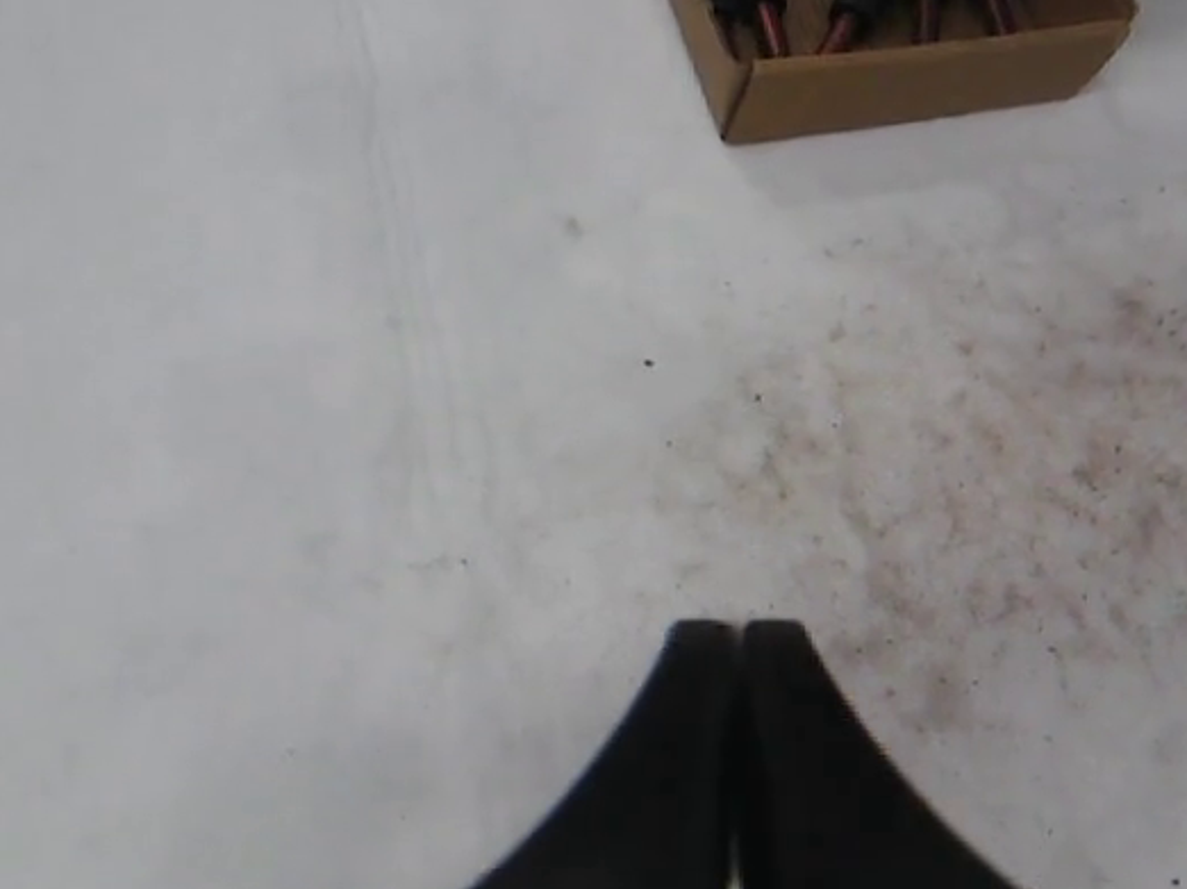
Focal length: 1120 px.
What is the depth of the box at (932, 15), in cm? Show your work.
Physical size ≈ 17.0 cm
Edges: (674, 15), (1135, 15)
Size in pixels = 1135 − 674 = 461 px
Distance = focal length × physical size ÷ size in pixels = 1120 × 17.0 ÷ 461 = 41.3 cm
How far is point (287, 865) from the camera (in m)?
0.275
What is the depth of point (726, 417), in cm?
35.3
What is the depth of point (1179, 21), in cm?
47.9
